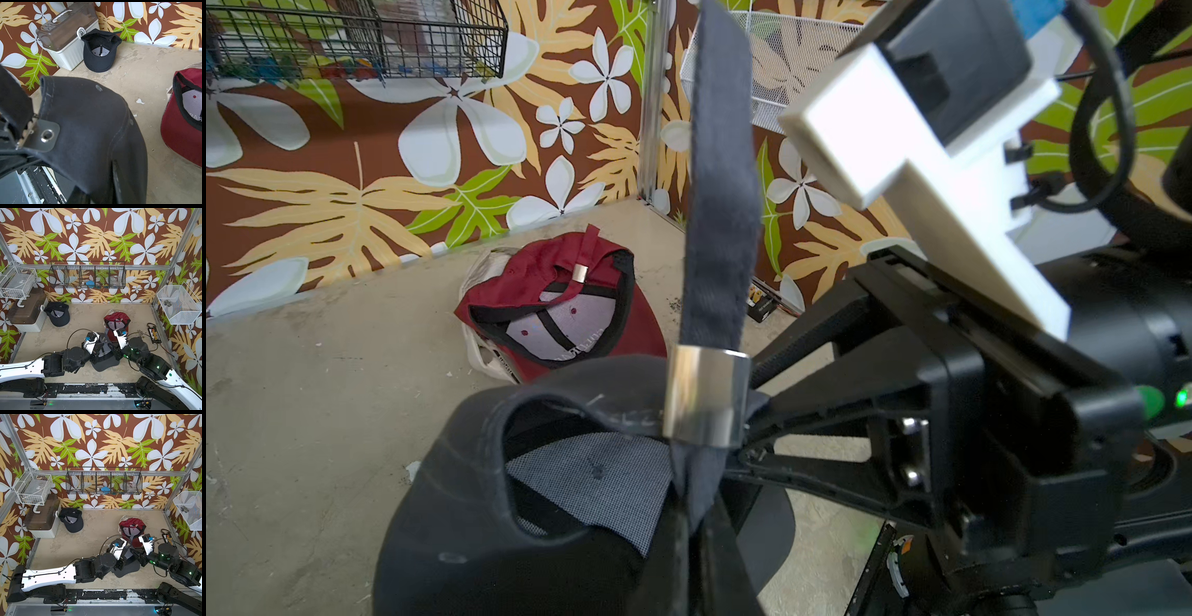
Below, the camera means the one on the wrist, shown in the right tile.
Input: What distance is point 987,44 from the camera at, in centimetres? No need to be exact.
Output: 8 cm
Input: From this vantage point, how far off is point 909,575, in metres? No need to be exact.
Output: 0.34 m
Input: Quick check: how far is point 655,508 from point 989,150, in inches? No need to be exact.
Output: 5 in
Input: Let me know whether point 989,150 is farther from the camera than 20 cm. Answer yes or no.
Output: No
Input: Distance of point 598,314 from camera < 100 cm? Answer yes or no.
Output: Yes
